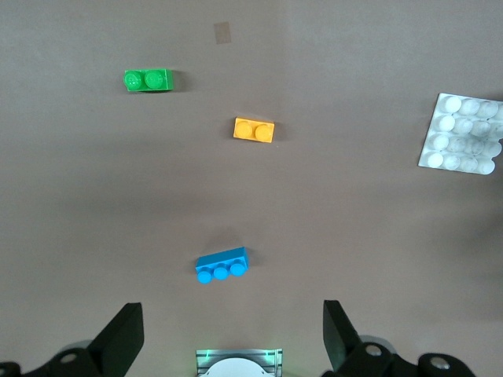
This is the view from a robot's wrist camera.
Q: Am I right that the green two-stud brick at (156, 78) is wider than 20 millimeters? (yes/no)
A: yes
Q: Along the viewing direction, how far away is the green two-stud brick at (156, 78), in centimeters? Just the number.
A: 44.7
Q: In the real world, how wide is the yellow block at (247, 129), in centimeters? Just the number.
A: 3.1
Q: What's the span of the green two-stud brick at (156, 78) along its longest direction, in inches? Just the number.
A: 2.8
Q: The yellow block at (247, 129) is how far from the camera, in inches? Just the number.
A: 18.9
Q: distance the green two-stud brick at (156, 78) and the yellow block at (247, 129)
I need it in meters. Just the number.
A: 0.153
